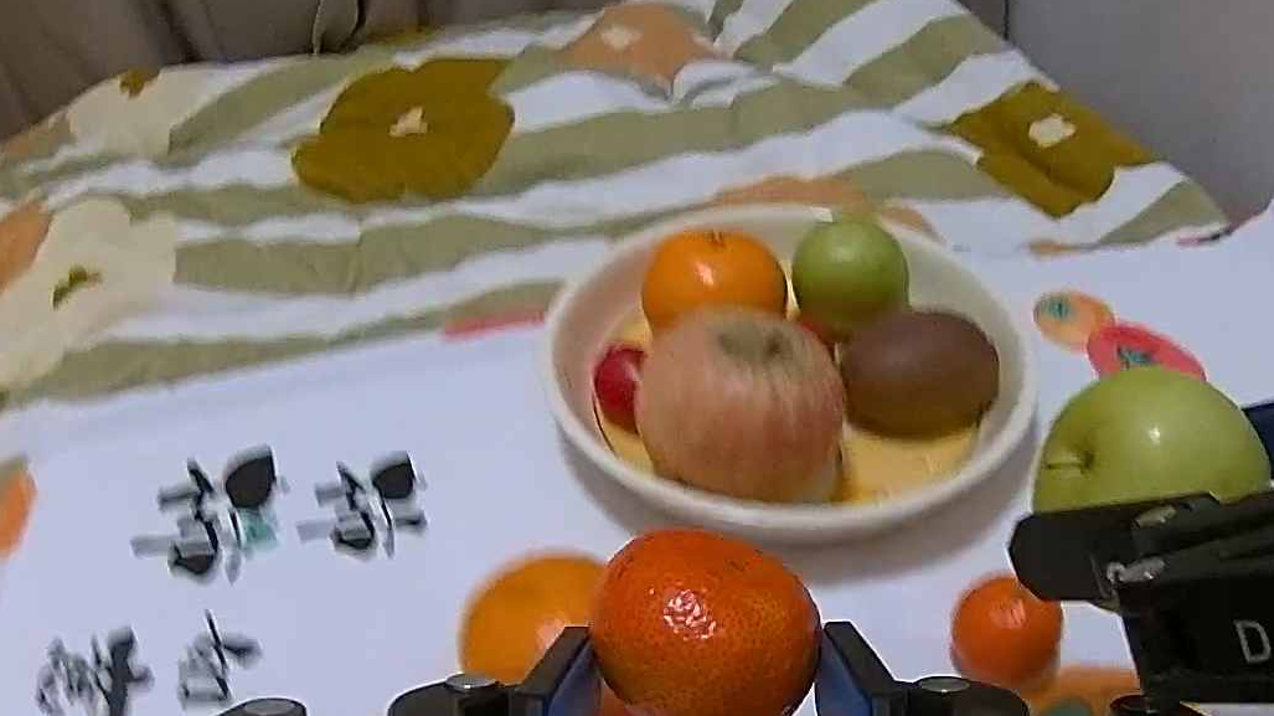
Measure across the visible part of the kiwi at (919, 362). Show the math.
Physical size ~ 5.0 cm
Opposite edges: (919, 309), (919, 436)
Size in pixels = 436 - 309 = 127 px
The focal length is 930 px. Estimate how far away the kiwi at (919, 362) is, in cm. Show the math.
Depth = focal length * physical size / size in pixels = 930 * 5.0 / 127 = 36.6 cm
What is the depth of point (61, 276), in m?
0.796
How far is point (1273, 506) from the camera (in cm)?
11.3
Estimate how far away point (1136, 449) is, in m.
0.171
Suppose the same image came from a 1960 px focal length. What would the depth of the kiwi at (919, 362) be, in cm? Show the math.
Depth = focal length * physical size / size in pixels = 1960 * 5.0 / 127 = 77.2 cm
